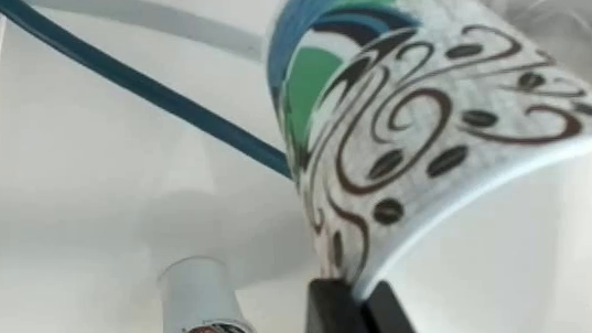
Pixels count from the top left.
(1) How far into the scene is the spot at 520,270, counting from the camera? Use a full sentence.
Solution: The distance from the camera to the spot at 520,270 is 0.217 meters.
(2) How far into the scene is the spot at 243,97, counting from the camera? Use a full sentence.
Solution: The distance from the camera to the spot at 243,97 is 0.362 meters.
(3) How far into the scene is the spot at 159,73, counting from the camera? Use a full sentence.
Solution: The distance from the camera to the spot at 159,73 is 0.344 meters.
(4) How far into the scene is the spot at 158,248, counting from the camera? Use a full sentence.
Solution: The distance from the camera to the spot at 158,248 is 0.409 meters.
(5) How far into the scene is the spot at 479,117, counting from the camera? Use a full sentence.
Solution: The distance from the camera to the spot at 479,117 is 0.162 meters.
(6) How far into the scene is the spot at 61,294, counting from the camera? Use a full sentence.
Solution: The distance from the camera to the spot at 61,294 is 0.414 meters.
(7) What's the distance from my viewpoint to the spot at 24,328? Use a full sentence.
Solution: In camera coordinates, the spot at 24,328 has a depth of 0.424 meters.
